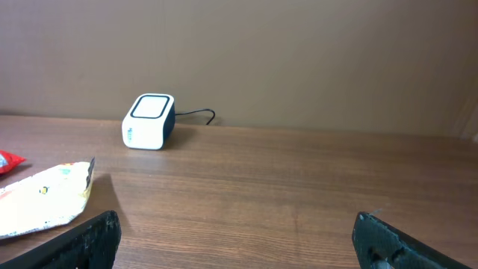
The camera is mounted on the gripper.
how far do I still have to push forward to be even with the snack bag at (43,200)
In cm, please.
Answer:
17.2 cm
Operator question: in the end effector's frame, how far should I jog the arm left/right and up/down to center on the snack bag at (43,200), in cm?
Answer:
left by 25.0 cm, down by 13.6 cm
